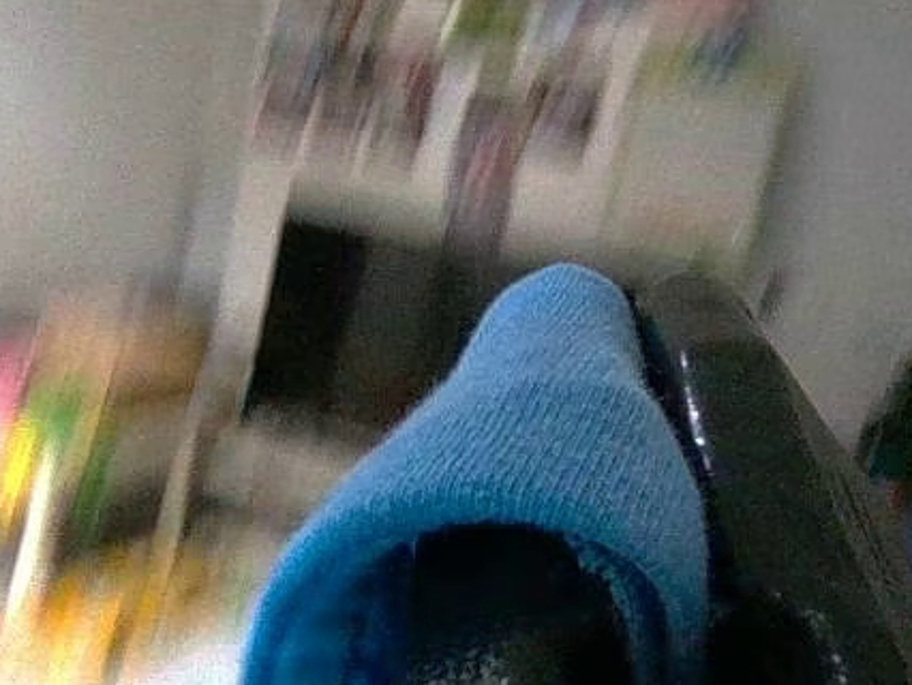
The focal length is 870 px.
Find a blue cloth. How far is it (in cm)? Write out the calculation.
Pixel: (546, 433)
Edge pixels: (307, 523), (703, 523)
Apparent size = 703 − 307 = 396 px
Real size ≈ 2.8 cm
Depth = focal length × real size / apparent size = 870 × 2.8 / 396 = 6.2 cm
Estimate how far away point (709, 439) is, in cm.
6.7
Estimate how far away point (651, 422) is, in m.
0.065
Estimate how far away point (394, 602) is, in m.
0.061
